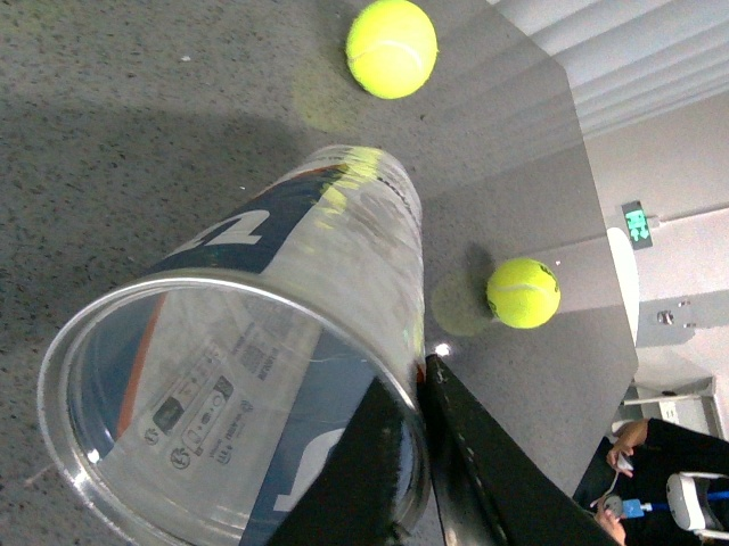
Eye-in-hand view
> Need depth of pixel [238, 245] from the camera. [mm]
about 89 millimetres
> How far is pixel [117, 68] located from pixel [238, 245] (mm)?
about 170 millimetres
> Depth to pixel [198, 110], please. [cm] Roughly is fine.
about 23 centimetres
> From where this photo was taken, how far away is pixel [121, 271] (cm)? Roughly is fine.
about 19 centimetres
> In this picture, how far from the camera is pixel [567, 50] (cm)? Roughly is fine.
about 86 centimetres
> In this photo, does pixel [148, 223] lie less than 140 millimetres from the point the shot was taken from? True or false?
false
